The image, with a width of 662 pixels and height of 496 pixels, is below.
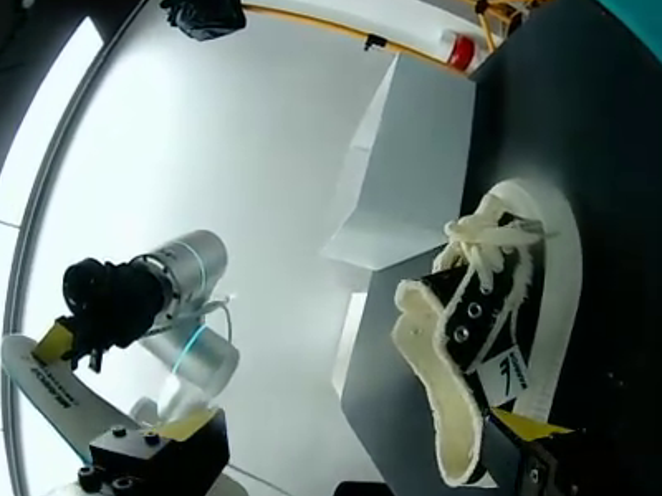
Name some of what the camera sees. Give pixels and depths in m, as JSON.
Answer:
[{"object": "shoe", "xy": [503, 339], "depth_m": 0.203}]

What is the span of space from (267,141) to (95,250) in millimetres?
1048

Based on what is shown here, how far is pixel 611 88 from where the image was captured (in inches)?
7.96

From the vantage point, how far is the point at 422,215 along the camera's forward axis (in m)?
0.44

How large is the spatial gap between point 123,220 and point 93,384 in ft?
2.82

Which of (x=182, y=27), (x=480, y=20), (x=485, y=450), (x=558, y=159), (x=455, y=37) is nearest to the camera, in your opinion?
(x=485, y=450)

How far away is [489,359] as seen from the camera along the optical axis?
0.653 ft

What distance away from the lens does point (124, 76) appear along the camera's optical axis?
1.66m

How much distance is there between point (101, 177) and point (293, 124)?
106.8cm

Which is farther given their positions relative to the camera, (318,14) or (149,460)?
(318,14)

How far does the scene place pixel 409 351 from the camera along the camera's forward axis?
10.43 inches

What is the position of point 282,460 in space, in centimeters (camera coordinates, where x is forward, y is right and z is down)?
(152.6, -27.0, 106.8)

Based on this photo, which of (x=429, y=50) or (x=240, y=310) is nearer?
(x=240, y=310)

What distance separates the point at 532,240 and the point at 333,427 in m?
1.66

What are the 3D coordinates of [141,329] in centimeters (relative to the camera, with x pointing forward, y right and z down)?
(35.1, -21.9, 8.6)

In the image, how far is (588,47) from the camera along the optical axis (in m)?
0.23

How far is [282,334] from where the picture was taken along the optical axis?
160.4 centimetres

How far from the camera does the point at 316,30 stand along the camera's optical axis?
1750mm
